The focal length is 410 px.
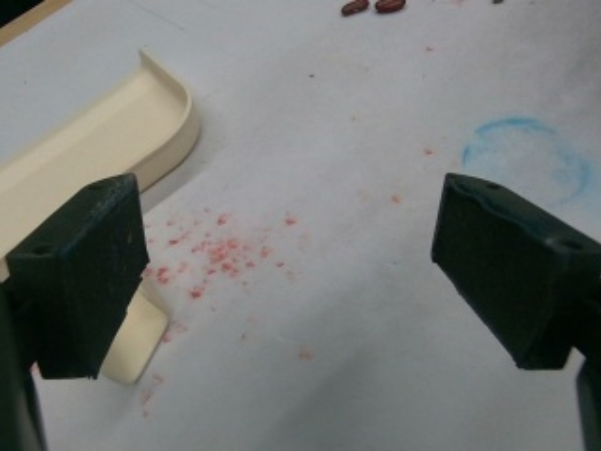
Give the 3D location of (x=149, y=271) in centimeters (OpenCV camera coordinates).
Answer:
(-6.8, 2.1, 17.8)

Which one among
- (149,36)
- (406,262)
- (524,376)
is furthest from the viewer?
(149,36)

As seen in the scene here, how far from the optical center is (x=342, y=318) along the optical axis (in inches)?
5.98

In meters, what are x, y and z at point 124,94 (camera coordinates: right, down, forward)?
(-0.113, -0.084, 0.253)

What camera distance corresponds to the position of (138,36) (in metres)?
0.295

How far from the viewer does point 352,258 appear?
0.164 meters

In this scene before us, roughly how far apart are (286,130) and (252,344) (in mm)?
111

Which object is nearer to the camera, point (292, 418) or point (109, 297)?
point (109, 297)

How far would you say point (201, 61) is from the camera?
260 millimetres

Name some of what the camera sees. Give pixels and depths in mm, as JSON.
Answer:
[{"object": "dustpan", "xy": [42, 188], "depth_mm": 222}]

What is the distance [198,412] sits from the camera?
142 millimetres

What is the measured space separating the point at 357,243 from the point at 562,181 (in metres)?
0.082

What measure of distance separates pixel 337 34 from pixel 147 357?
206 millimetres

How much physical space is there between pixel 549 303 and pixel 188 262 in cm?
13.7

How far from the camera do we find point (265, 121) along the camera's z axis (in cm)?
21.7

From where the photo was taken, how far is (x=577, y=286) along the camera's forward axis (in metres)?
0.076

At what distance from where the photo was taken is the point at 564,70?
196 millimetres

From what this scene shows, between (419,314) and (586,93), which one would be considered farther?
(586,93)
